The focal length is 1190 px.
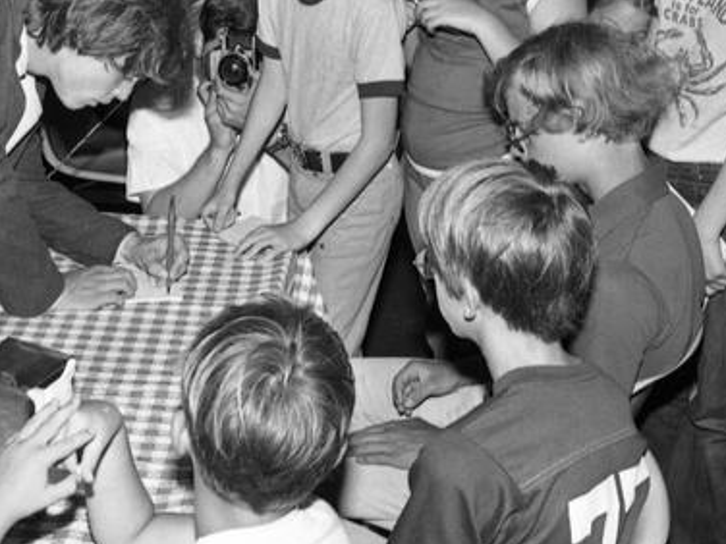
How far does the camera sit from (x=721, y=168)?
8.11 ft

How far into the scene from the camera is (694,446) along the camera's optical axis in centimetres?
274

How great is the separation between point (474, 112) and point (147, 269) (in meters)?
0.83

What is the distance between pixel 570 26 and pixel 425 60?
0.72 m

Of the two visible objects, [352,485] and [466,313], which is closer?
[466,313]

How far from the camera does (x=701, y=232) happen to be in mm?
2407

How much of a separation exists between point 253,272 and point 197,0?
1.18 m

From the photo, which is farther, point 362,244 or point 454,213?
point 362,244

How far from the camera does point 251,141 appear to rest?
9.45ft

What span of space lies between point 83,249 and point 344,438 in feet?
4.09

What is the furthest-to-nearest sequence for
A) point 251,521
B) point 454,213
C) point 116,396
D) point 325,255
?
point 325,255 > point 116,396 > point 454,213 > point 251,521

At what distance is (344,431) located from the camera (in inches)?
51.6

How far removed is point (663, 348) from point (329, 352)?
2.98 feet

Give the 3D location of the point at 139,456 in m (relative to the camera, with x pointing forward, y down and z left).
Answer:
(1.76, 0.27, 0.33)

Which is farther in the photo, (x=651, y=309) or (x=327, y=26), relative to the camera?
(x=327, y=26)

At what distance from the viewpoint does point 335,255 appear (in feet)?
9.41

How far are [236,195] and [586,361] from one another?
1.23 metres

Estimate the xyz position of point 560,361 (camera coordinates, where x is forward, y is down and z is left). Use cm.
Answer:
(167, 12, -27)

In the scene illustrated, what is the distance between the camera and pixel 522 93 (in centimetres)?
203

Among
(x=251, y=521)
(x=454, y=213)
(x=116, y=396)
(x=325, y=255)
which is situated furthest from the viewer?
(x=325, y=255)

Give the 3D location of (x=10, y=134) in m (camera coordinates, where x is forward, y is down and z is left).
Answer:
(2.12, -0.25, 0.64)

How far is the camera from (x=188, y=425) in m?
1.28

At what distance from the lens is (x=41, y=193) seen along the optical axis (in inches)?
94.9
